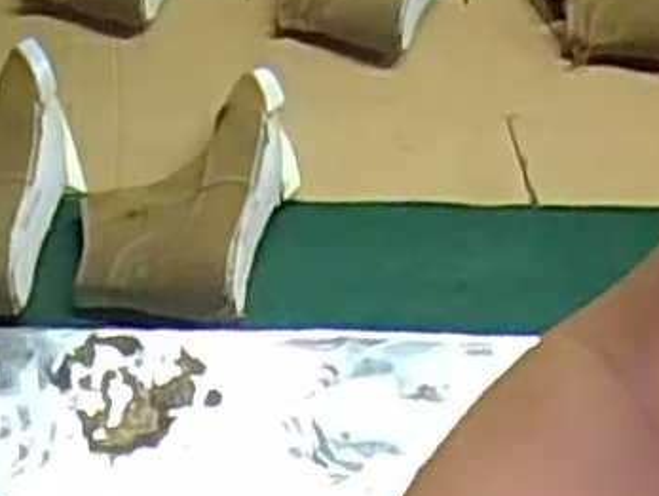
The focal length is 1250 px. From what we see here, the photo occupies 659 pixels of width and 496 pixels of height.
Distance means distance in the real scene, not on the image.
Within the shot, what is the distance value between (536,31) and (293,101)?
31.4 cm

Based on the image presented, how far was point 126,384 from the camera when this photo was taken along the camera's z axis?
2.998 ft

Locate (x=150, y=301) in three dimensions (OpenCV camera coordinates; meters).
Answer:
(-0.146, 0.044, 1.010)

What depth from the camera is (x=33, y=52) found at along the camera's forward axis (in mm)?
1041

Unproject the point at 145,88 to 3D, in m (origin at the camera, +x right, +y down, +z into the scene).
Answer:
(-0.184, -0.160, 1.234)

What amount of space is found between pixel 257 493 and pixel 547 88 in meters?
0.588

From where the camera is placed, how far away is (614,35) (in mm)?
1304

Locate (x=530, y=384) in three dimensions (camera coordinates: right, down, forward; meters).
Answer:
(0.064, 0.044, 0.413)

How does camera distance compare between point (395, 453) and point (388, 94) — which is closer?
point (395, 453)

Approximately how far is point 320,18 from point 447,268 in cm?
30.8

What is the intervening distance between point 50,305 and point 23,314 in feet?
0.130

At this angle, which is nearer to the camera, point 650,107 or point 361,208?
point 361,208

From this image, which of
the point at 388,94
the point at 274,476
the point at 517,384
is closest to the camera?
the point at 517,384

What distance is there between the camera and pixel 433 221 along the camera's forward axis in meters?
1.162

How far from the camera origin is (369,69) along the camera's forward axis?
1271 mm

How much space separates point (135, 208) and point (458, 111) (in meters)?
0.367

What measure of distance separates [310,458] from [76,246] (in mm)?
298

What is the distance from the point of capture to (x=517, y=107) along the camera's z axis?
126.0cm

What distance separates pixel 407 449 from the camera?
3.019 ft

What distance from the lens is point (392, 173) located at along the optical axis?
3.843 ft

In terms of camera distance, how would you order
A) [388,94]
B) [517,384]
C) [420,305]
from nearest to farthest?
[517,384] → [420,305] → [388,94]

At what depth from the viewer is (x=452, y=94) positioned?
1256 mm

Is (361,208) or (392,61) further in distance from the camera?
(392,61)
